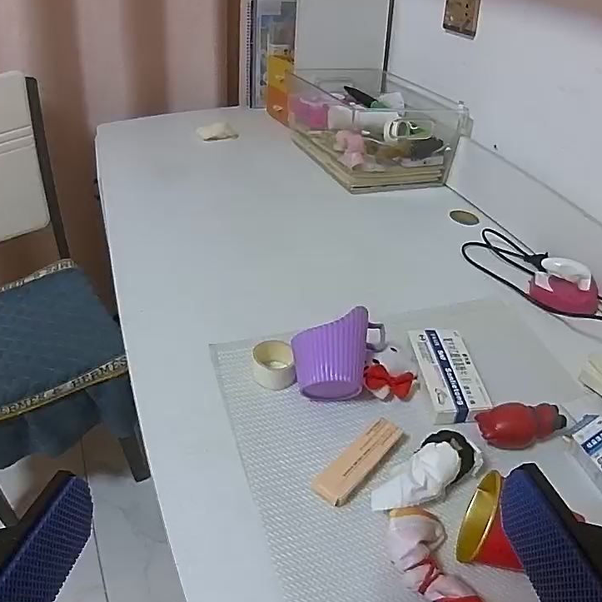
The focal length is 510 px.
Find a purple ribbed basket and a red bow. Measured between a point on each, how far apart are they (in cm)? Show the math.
Purple ribbed basket: pixel (327, 351), depth ≈ 42.4 cm
Red bow: pixel (378, 378), depth ≈ 44.6 cm
Gap across the image ≈ 5.2 cm
Depth gap = 44.6 - 42.4 = 2.2 cm
Total distance = √(gap across the image² + depth gap²) = √(5.2² + 2.2²) = 5.6 cm
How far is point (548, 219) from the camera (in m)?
0.656
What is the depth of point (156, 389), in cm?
46.6
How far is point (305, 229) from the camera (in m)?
0.707
